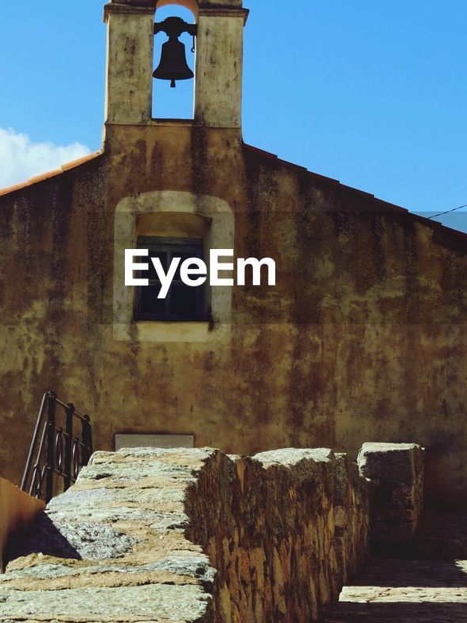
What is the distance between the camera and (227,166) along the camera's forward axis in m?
14.4

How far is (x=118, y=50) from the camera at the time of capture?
14.3 metres

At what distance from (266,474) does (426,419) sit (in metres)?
8.46

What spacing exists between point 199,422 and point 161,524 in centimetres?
999

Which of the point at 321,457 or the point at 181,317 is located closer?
the point at 321,457

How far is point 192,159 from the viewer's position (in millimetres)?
14421

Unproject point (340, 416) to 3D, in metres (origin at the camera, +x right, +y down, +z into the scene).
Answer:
(1.14, 1.12, 14.09)

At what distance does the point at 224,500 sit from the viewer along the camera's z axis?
16.5 ft

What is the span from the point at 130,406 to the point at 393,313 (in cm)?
302

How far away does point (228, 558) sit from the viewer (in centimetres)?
477

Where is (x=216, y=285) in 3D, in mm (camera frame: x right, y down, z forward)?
(-183, -287, 14279)

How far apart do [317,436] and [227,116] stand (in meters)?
3.67

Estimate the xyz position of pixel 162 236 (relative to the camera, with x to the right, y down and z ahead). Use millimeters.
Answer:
(-792, -836, 14590)

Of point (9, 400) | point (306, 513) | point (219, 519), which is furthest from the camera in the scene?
point (9, 400)

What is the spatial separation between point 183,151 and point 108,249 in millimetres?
1386

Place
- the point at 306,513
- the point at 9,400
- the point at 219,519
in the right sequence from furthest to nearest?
the point at 9,400
the point at 306,513
the point at 219,519

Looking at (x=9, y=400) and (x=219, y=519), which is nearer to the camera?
(x=219, y=519)

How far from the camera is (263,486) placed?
5.79 meters

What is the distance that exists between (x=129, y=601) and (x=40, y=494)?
5697 millimetres

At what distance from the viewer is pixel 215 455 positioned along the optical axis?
5080mm

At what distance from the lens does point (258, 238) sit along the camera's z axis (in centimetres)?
1434

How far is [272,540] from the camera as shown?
581cm

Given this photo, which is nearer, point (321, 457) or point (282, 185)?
point (321, 457)
